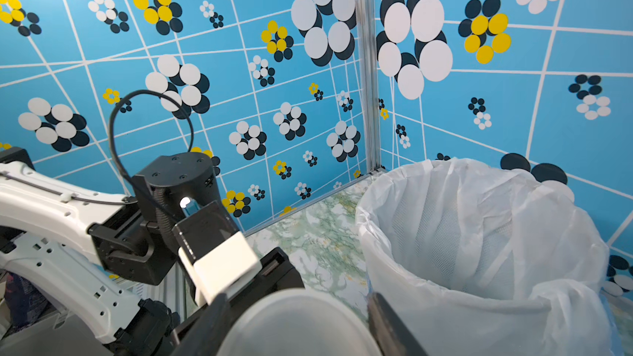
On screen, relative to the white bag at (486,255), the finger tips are lower.
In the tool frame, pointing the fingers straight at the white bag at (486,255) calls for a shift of 308 millimetres right and 208 millimetres down.
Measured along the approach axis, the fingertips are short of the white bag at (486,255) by 236 millimetres.
